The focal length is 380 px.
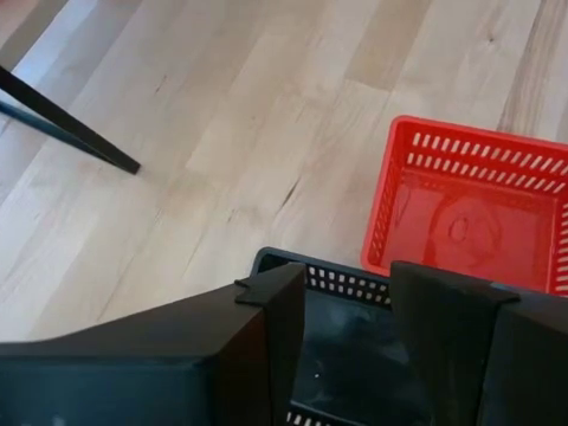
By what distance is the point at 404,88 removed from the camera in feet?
1.130

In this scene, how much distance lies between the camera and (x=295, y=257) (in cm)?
26.1

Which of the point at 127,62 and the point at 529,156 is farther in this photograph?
the point at 127,62

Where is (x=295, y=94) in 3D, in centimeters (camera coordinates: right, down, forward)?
(1.1, -11.1, 36.0)

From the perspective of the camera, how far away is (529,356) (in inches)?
2.00

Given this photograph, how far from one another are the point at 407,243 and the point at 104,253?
25.6cm

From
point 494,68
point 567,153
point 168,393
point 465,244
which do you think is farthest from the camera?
point 494,68

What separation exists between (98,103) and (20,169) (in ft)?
0.315

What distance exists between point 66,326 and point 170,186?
5.60 inches

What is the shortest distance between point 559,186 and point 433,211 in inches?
3.66

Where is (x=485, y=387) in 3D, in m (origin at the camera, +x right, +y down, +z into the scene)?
(0.034, 0.029, 0.061)

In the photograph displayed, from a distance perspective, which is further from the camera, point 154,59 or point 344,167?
point 154,59

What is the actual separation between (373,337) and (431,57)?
25.9 centimetres

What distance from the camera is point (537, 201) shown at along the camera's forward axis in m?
0.292

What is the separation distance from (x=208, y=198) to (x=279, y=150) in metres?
0.075

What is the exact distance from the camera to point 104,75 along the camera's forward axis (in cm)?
40.3

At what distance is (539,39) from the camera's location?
34.0cm

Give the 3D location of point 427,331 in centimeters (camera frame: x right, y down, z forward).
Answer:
(3.2, 2.6, 8.1)

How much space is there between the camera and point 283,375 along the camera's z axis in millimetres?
74

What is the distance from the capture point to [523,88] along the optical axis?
0.327m

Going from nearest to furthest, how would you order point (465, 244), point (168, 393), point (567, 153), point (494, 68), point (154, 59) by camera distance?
point (168, 393), point (567, 153), point (465, 244), point (494, 68), point (154, 59)

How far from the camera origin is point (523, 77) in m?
0.330
